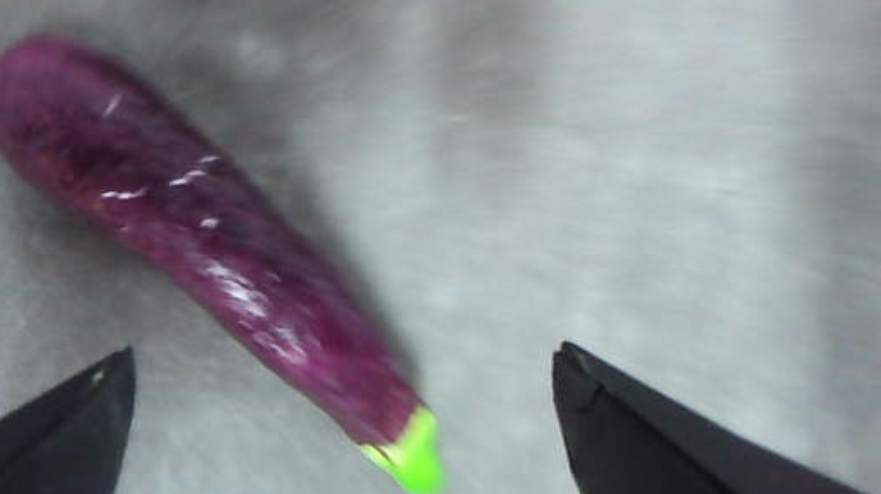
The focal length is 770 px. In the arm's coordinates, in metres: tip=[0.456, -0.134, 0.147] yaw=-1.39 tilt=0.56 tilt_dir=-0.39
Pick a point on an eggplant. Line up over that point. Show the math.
Eggplant: pixel (88, 132)
Going straight down, the gripper lands at: (244, 342)
Gap right in the image ~ -0.044 m
Gap up in the image ~ 0.056 m
Image right, in the arm's axes = (cos(yaw), sin(yaw)) = (cos(-1.39), sin(-1.39)) = (0.180, -0.984)
Image up, in the arm's axes = (-sin(yaw), cos(yaw)) = (0.984, 0.180)
Move = gap right * image right + gap up * image up = -0.044 * (0.180, -0.984) + 0.056 * (0.984, 0.180) = (0.047, 0.053) m
Target = tip + move = (0.456, -0.134) + (0.047, 0.053) = (0.503, -0.081) m
Length of the move = sqrt(0.047**2 + 0.053**2) = 0.071 m
Lined up already (within 0.02 m)? 0.071 >= 0.02, so no
